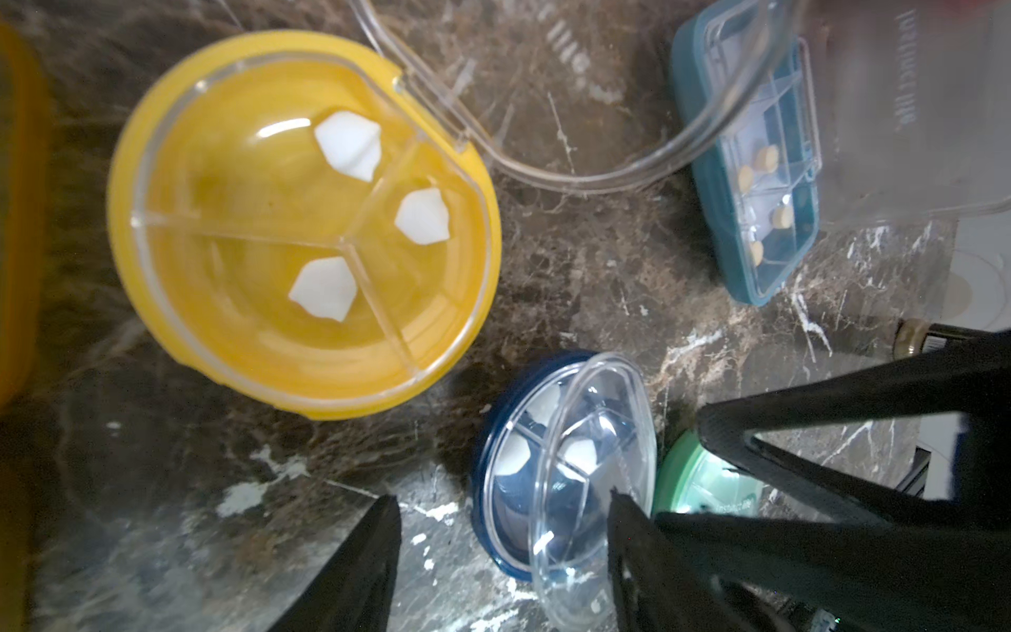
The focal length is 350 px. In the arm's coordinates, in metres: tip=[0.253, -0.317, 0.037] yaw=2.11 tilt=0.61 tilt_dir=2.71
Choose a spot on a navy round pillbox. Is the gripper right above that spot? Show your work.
Navy round pillbox: pixel (508, 465)
Going straight down, the gripper lands at: (485, 497)
Gap right in the image ≈ 0.013 m
Gap up in the image ≈ 0.002 m
Image right, in the arm's axes = (cos(yaw), sin(yaw)) = (cos(2.11), sin(2.11)) = (-0.513, 0.858)
Image up, in the arm's axes = (-sin(yaw), cos(yaw)) = (-0.858, -0.513)
Move = gap right · image right + gap up · image up = 0.013 · (-0.513, 0.858) + 0.002 · (-0.858, -0.513) = (-0.008, 0.010) m
Target = tip + move = (0.253, -0.317) + (-0.008, 0.010) = (0.245, -0.307) m
Distance to move = √((-0.008)² + 0.010²) = 0.013 m
Lined up (within 0.02 m)? 0.013 < 0.02, so yes
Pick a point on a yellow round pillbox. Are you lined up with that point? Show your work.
Yellow round pillbox: pixel (301, 229)
Going straight down, the gripper lands at: (485, 497)
Gap right in the image ≈ -0.042 m
Gap up in the image ≈ 0.070 m
Image right, in the arm's axes = (cos(yaw), sin(yaw)) = (cos(2.11), sin(2.11)) = (-0.513, 0.858)
Image up, in the arm's axes = (-sin(yaw), cos(yaw)) = (-0.858, -0.513)
Move = gap right · image right + gap up · image up = -0.042 · (-0.513, 0.858) + 0.070 · (-0.858, -0.513) = (-0.039, -0.072) m
Target = tip + move = (0.253, -0.317) + (-0.039, -0.072) = (0.214, -0.389) m
Distance to move = √((-0.039)² + (-0.072)²) = 0.082 m
Lined up (within 0.02 m)? 0.082 ≥ 0.02, so no
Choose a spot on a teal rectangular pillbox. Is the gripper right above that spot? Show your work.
Teal rectangular pillbox: pixel (750, 181)
Going straight down, the gripper lands at: (485, 497)
Gap right in the image ≈ 0.133 m
Gap up in the image ≈ 0.095 m
Image right, in the arm's axes = (cos(yaw), sin(yaw)) = (cos(2.11), sin(2.11)) = (-0.513, 0.858)
Image up, in the arm's axes = (-sin(yaw), cos(yaw)) = (-0.858, -0.513)
Move = gap right · image right + gap up · image up = 0.133 · (-0.513, 0.858) + 0.095 · (-0.858, -0.513) = (-0.150, 0.065) m
Target = tip + move = (0.253, -0.317) + (-0.150, 0.065) = (0.103, -0.252) m
Distance to move = √((-0.150)² + 0.065²) = 0.163 m
Lined up (within 0.02 m)? 0.163 ≥ 0.02, so no
